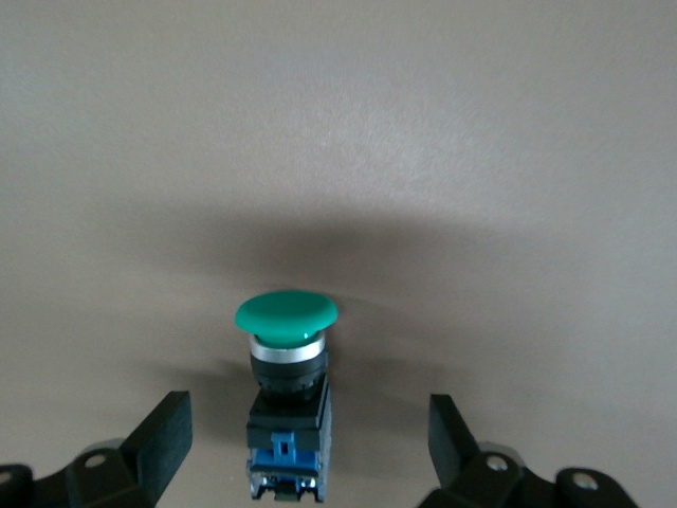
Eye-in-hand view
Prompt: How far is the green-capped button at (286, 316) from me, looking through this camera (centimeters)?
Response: 15cm.

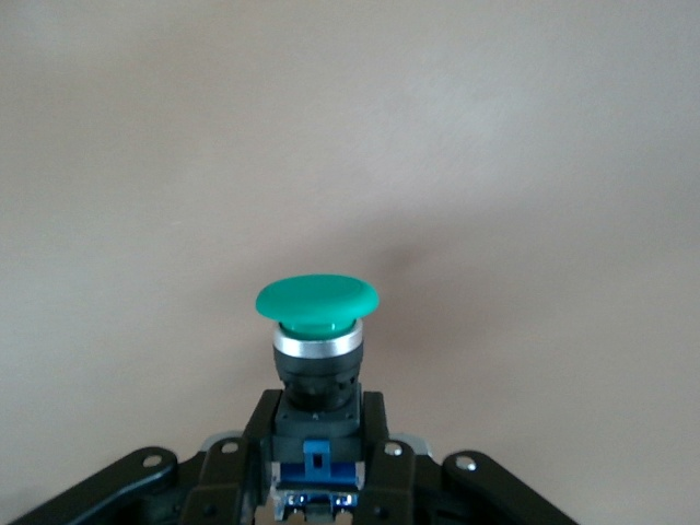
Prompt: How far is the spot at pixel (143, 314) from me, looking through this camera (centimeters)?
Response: 38cm.

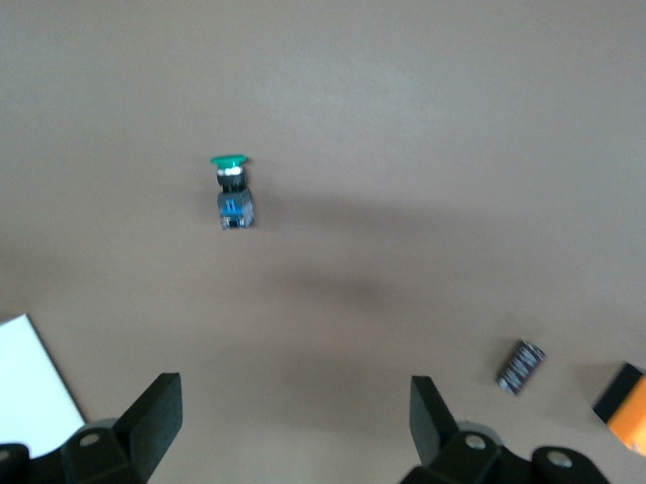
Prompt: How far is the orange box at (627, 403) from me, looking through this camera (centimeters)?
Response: 45cm.

